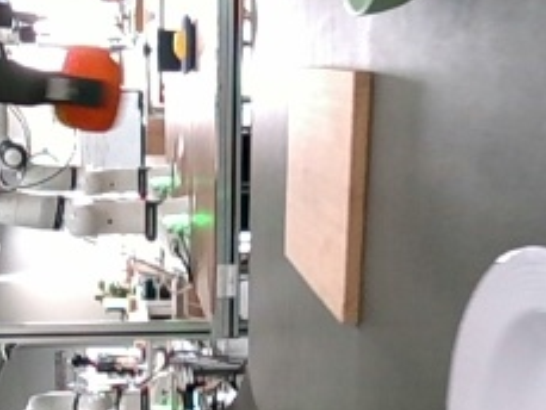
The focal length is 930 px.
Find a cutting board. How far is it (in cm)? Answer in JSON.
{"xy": [327, 101], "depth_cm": 93.8}
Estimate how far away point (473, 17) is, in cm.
59.0
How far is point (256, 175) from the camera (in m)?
1.527
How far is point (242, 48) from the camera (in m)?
2.062
